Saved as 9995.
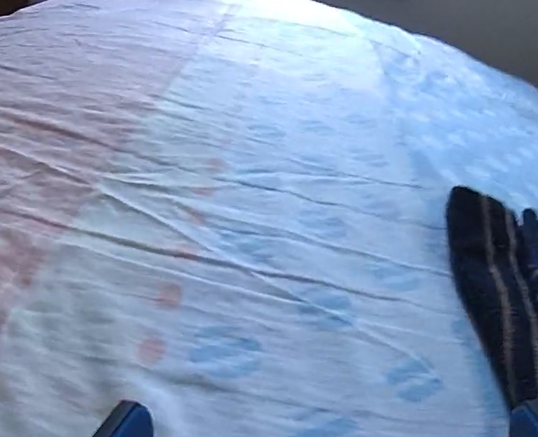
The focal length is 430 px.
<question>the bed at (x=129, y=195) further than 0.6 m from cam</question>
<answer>no</answer>
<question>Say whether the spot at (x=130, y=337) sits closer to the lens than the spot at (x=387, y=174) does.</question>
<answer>yes</answer>
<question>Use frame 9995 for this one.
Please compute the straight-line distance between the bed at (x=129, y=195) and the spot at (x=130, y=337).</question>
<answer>~0.097 m</answer>
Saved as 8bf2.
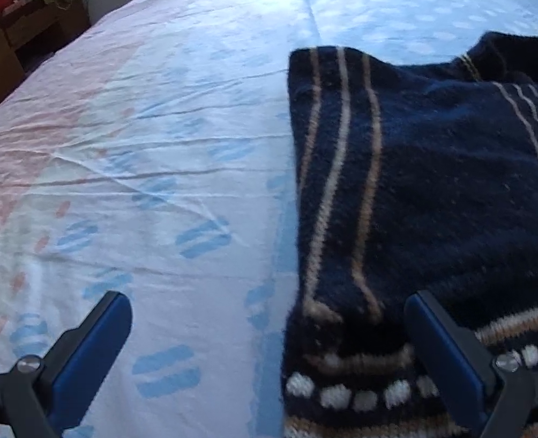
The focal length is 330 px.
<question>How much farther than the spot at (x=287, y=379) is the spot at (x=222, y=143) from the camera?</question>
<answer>~0.111 m</answer>
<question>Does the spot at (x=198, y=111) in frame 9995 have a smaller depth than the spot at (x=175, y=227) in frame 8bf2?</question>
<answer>no</answer>
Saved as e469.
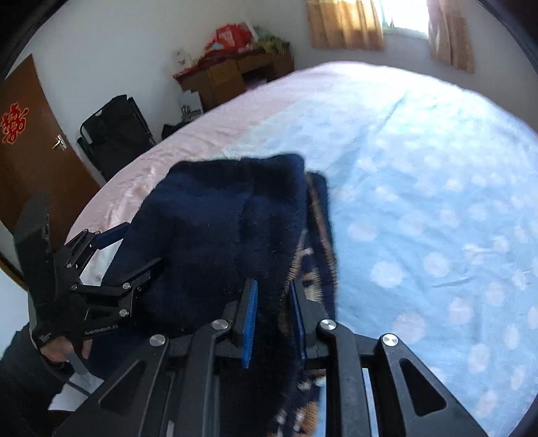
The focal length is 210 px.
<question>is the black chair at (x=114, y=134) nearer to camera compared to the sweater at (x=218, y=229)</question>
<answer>no</answer>
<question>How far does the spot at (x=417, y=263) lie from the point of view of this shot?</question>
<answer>~0.154 m</answer>
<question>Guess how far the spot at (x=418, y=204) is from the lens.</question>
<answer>~0.190 m</answer>
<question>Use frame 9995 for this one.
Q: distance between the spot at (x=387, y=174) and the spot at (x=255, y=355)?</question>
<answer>~0.213 m</answer>
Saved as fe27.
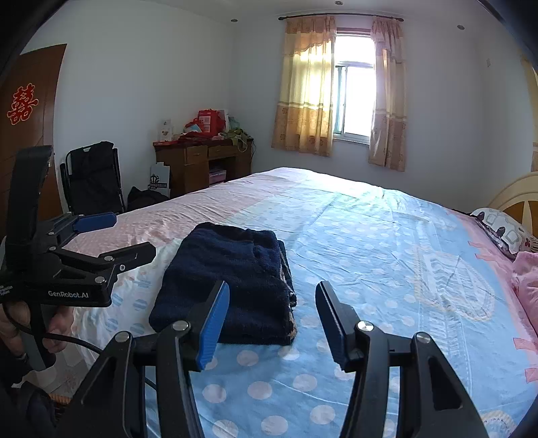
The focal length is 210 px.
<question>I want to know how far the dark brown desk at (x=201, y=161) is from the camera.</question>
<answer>~1.888 m</answer>
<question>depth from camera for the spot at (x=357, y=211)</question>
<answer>~0.783 m</answer>
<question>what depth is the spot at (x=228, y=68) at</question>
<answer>~2.250 m</answer>
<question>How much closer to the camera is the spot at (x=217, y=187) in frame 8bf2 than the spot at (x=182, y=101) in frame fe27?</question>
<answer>1.732 m</answer>
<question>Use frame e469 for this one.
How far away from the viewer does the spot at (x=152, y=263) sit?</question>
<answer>~0.164 m</answer>
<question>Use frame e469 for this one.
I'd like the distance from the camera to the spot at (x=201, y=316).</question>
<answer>~0.135 m</answer>
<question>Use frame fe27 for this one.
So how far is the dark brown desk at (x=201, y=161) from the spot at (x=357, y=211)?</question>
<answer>~1.634 m</answer>
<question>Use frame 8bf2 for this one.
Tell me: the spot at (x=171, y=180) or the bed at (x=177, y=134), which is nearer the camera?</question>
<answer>the spot at (x=171, y=180)</answer>
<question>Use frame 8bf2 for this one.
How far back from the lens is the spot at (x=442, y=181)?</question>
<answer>~0.135 m</answer>
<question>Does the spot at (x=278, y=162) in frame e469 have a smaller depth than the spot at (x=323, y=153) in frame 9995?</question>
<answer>yes</answer>
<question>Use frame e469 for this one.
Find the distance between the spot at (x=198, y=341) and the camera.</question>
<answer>~0.065 m</answer>
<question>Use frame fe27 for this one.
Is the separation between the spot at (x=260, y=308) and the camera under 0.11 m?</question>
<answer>no</answer>
